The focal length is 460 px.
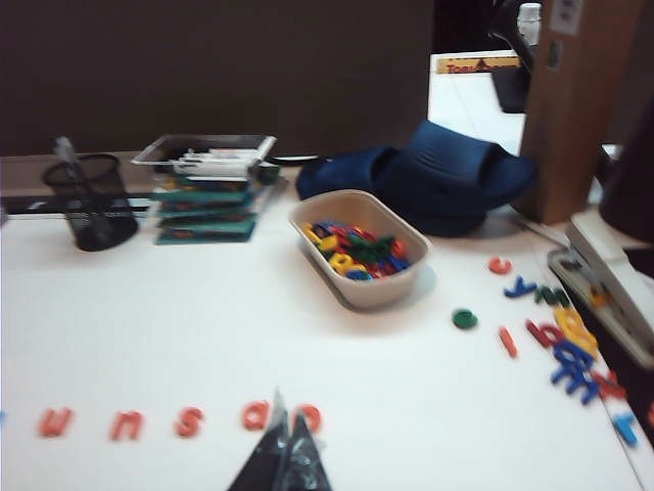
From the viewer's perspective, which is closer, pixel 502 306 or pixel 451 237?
pixel 502 306

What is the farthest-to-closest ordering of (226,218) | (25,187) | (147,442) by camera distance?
(25,187) → (226,218) → (147,442)

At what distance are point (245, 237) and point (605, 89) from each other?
0.45m

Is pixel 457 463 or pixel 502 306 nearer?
pixel 457 463

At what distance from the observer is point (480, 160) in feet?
1.77

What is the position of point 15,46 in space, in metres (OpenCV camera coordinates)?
(-0.467, -0.290, 0.682)

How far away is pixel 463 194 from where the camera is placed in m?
0.54

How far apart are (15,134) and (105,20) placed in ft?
0.87

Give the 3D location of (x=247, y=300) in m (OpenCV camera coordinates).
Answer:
(-0.094, 0.062, 0.511)

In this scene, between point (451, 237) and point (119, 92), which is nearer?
point (451, 237)

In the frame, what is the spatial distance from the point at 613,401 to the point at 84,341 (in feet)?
1.61

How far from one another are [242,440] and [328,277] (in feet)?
0.69

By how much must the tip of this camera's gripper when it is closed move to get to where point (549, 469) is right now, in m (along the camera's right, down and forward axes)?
(0.164, 0.124, 0.239)

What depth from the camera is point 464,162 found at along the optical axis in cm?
54.2

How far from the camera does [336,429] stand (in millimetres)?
374

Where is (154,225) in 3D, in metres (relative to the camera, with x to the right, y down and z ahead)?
(-0.253, -0.026, 0.661)

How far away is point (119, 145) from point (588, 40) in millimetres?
679

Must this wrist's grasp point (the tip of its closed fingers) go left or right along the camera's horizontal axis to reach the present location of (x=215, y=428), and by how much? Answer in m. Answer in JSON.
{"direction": "left", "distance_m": 0.088}

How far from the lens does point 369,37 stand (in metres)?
0.64

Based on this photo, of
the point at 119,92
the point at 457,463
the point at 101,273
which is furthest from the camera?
the point at 119,92

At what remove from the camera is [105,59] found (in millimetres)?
685

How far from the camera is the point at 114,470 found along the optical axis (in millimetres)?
360

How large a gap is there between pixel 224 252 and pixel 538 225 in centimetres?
39.5

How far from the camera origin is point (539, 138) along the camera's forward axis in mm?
546

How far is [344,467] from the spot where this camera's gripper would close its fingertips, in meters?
0.28

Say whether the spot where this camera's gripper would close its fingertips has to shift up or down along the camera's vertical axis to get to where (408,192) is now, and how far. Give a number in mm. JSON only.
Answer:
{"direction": "up", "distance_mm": 100}

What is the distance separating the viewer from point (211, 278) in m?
0.55
